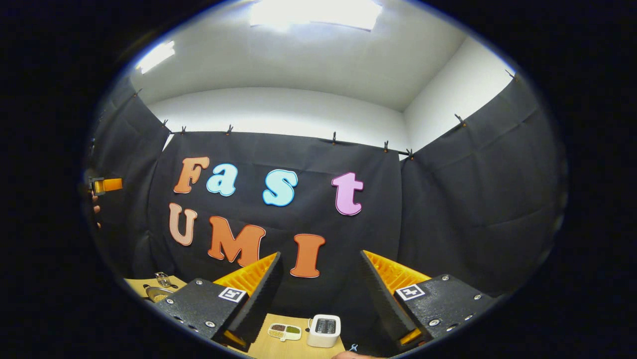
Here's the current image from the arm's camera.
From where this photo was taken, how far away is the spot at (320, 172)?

816mm from the camera.

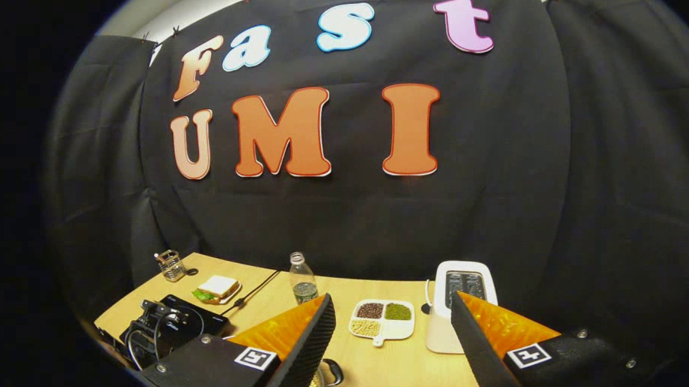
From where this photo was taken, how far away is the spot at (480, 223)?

650mm from the camera.

